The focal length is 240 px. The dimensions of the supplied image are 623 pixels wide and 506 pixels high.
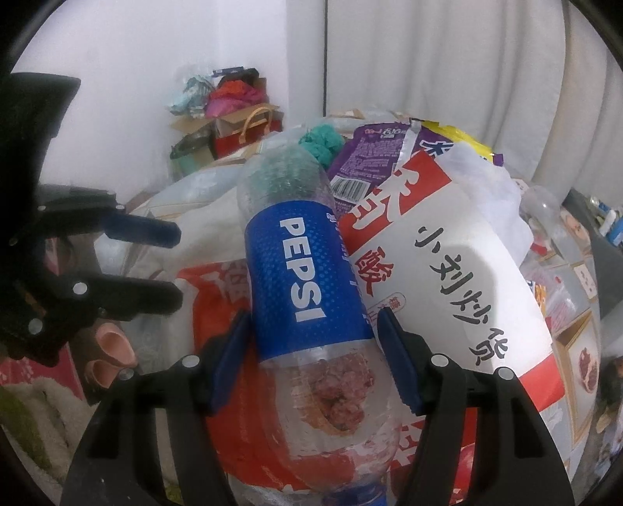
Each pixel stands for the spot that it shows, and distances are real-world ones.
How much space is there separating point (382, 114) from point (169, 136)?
1232 mm

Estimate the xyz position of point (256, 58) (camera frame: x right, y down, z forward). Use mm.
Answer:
(-321, -1034, 907)

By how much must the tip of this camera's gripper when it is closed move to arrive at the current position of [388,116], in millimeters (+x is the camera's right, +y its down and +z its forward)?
(165, -373, 359)

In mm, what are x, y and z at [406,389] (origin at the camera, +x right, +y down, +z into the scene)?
(31, 47, 71)

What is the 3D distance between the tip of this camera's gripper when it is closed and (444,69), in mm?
1201

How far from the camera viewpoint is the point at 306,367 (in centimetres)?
8.7

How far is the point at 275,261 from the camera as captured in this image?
0.106 meters

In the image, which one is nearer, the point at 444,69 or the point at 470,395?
the point at 470,395

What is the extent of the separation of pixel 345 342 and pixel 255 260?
0.186 ft

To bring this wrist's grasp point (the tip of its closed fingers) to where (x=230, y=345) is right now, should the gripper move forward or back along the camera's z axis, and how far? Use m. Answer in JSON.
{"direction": "back", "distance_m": 0.046}

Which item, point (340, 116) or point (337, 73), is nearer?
point (340, 116)

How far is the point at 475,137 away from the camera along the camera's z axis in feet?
2.795

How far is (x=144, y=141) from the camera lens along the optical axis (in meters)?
0.971

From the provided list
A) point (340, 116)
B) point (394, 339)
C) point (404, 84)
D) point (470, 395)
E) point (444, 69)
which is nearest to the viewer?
point (470, 395)

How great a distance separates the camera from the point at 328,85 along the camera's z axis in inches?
43.58

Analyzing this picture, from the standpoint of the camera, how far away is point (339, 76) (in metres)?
1.034

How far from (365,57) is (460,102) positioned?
517 mm

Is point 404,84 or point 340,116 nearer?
point 340,116

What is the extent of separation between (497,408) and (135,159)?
1.540 metres

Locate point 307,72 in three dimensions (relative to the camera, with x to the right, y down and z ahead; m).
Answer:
(-0.056, -0.953, 0.978)

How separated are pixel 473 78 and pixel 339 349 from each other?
121.1 centimetres

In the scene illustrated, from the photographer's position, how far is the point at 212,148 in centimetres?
103.3

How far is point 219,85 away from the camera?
0.903 meters

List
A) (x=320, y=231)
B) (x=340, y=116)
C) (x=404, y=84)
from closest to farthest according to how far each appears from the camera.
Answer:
(x=320, y=231), (x=340, y=116), (x=404, y=84)

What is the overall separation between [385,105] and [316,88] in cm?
39.4

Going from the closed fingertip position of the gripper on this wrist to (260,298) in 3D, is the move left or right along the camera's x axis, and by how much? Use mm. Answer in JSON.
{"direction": "left", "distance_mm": 27}

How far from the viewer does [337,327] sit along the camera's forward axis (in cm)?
9.3
